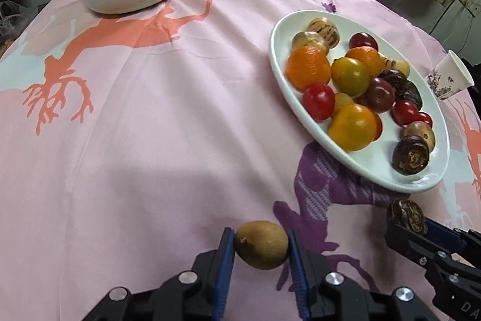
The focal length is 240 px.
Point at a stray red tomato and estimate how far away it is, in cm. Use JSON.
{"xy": [318, 97], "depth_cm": 18.8}
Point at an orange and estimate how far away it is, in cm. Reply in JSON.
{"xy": [308, 66], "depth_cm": 19.3}
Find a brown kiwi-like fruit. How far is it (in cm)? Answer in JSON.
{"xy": [261, 242], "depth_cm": 11.0}
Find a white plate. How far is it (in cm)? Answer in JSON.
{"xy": [371, 161], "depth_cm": 21.3}
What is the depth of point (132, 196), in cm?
14.9
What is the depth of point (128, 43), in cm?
19.2
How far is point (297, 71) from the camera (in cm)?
19.8
